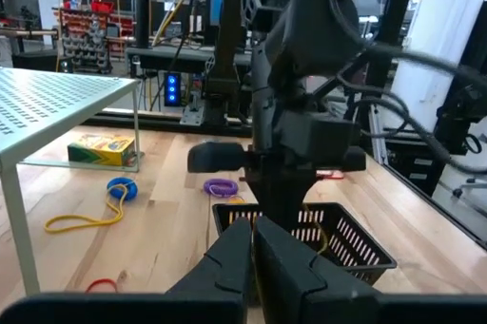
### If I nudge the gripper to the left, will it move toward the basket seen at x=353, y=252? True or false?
false

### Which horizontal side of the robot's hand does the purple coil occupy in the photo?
left

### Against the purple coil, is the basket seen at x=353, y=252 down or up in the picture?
down

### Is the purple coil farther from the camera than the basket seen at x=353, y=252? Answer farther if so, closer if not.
farther

